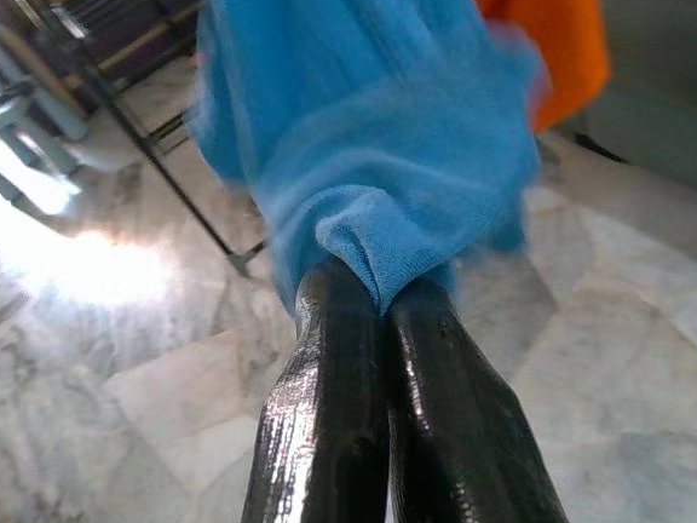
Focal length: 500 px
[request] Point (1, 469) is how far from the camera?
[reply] Approximately 97.6 centimeters.
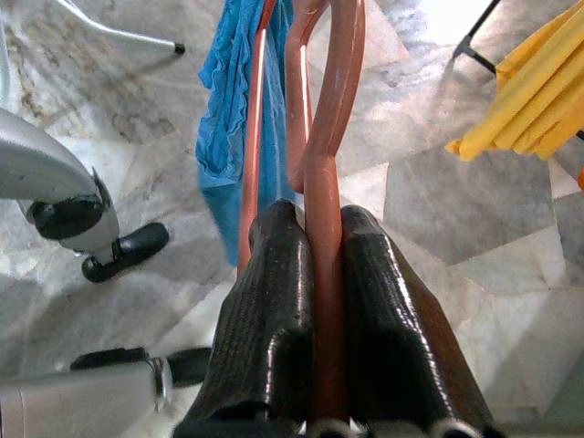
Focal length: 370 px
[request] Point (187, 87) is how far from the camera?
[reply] Approximately 95.2 centimeters.
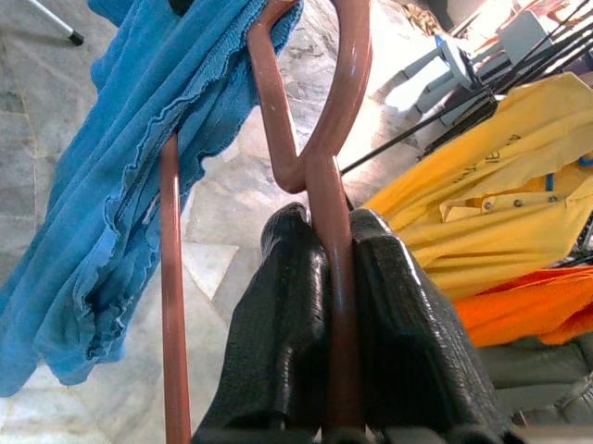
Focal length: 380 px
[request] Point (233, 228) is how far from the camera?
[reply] Approximately 99.2 centimeters.
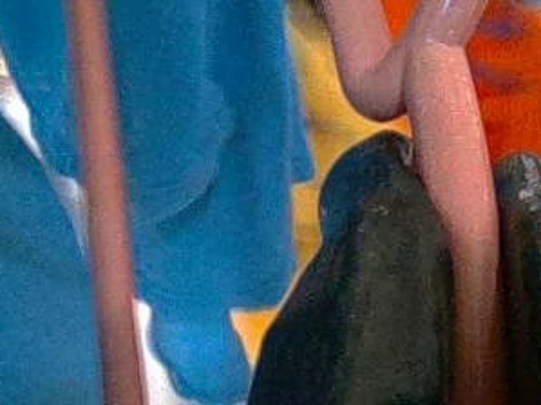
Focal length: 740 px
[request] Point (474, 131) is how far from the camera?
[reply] Approximately 8.2 centimeters.
